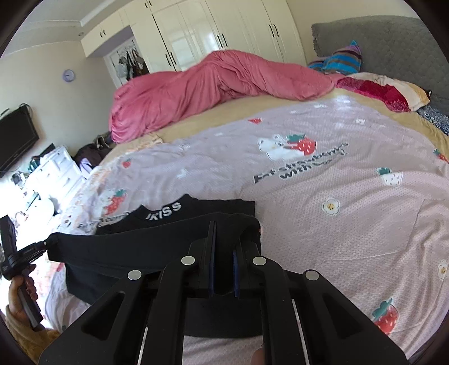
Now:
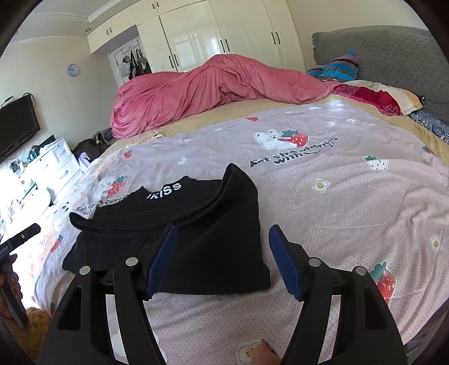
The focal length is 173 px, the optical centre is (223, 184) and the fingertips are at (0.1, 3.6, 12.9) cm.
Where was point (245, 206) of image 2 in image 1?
[250, 238]
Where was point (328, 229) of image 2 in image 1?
[337, 261]
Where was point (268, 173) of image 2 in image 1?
[274, 192]
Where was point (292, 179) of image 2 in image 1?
[301, 199]
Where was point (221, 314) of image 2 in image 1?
[226, 350]
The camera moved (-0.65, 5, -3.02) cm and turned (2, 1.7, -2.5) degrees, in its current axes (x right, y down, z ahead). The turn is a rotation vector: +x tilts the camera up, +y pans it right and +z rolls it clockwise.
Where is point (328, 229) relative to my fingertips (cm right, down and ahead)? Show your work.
Same point in image 1: (337, 261)
Lens distortion: too large to triangulate
Estimated depth ≈ 20.4 cm
Right of the camera ≈ 14.8 cm
Down from the camera ≈ 6.3 cm
From the fingertips = (right, down, depth) - fingertips = (14.8, 6.3, 20.4) - (0.1, 3.6, 12.9) = (14.7, 2.7, 7.5) cm
Would closing now pinch that exact spot? no
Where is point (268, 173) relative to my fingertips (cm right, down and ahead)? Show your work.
Same point in image 1: (274, 192)
Lens distortion: small
Without the rotation = (274, 192) rotated by (-2, -1.7, 2.5) degrees = (268, 200)
Shift in y = 200 - 173 = 27 px
Pixels from centre = 200 - 184 = 16 px
Depth = (focal length · move down - pixels from centre · move ahead) / shift = (173 · 5 - 16 · (-3.02)) / 27 = (865 - (-48.32)) / 27 = 913.32 / 27 = 33.8 cm
Right of the camera ≈ 9.1 cm
Down from the camera ≈ -2.2 cm
From the fingertips = (right, down, depth) - fingertips = (9.1, -2.2, 33.8) - (0.1, 3.6, 12.9) = (9.0, -5.8, 20.9) cm
Would closing now pinch that exact spot? no
